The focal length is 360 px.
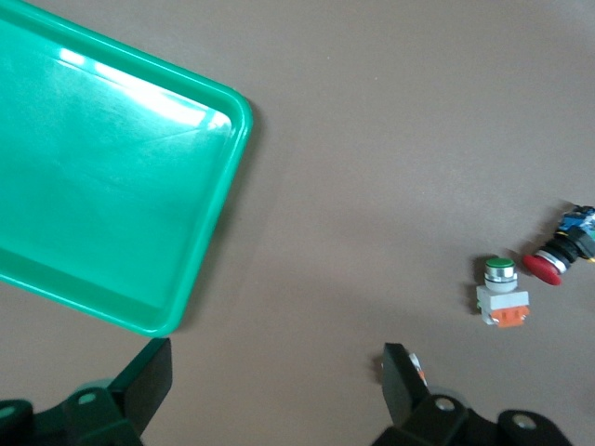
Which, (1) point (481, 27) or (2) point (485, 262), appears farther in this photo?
(2) point (485, 262)

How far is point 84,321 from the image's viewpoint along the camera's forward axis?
1.243 ft

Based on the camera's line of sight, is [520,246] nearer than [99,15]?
No

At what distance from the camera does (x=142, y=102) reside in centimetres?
33.6

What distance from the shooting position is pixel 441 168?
13.61 inches

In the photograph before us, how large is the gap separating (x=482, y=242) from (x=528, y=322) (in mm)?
104

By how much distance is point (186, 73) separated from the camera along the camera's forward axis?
1.009 ft

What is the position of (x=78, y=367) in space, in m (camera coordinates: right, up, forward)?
(-0.242, -0.153, 0.389)

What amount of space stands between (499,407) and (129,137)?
48.0 cm

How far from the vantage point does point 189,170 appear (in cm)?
34.7

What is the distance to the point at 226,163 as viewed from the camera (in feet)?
1.053

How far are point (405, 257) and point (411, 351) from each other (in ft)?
0.342

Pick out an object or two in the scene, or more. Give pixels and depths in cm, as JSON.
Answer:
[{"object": "green tray", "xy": [102, 177], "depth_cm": 35.0}]

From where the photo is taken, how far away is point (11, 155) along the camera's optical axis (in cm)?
34.7

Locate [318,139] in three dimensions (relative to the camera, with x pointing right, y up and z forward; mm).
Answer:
(17, 83, 341)

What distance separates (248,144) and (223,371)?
0.241 metres

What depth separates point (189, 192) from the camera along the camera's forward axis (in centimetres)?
35.1
